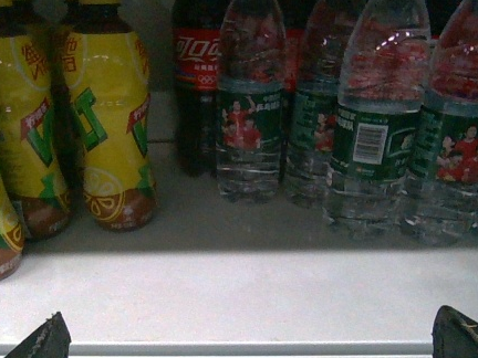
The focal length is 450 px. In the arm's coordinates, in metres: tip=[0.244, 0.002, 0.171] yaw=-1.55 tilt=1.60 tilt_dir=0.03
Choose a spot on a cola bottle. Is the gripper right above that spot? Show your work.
Cola bottle: pixel (197, 70)
Spot straight below the gripper: below the image
Offset right in the image ≈ -0.019 m
Offset up in the image ≈ 0.396 m
Image right, in the arm's axes = (cos(yaw), sin(yaw)) = (cos(-1.55), sin(-1.55)) = (0.021, -1.000)
Image up, in the arm's axes = (-sin(yaw), cos(yaw)) = (1.000, 0.021)
Move = offset right · image right + offset up · image up = -0.019 · (0.021, -1.000) + 0.396 · (1.000, 0.021) = (0.396, 0.027) m
Goal = tip + move = (0.244, 0.002) + (0.396, 0.027) = (0.640, 0.029) m
Distance to move = √(0.396² + 0.027²) = 0.397 m
Lined up (within 0.02 m)? 0.397 ≥ 0.02, so no
